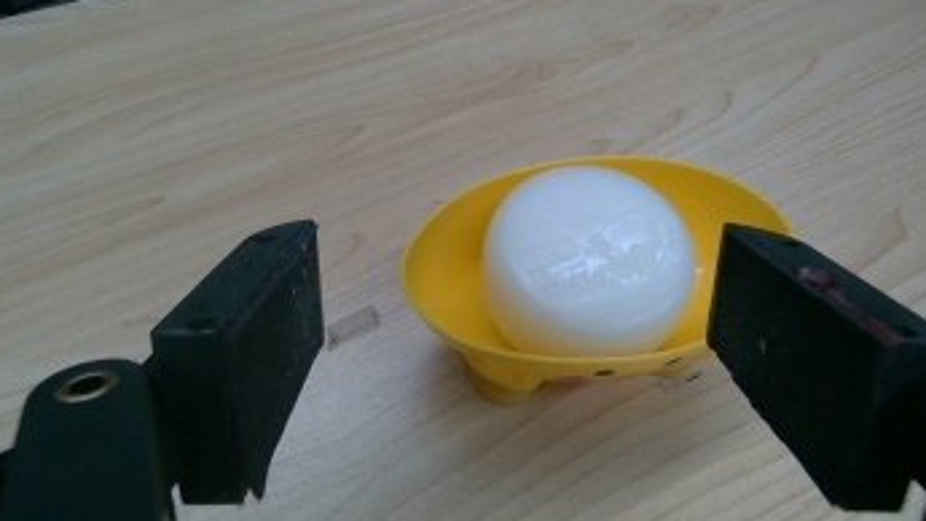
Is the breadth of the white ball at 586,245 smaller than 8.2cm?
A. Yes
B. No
A
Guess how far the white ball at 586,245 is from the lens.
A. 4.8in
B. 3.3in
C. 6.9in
C
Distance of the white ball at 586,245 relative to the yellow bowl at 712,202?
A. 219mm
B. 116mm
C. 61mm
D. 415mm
C
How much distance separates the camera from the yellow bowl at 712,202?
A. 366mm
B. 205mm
B
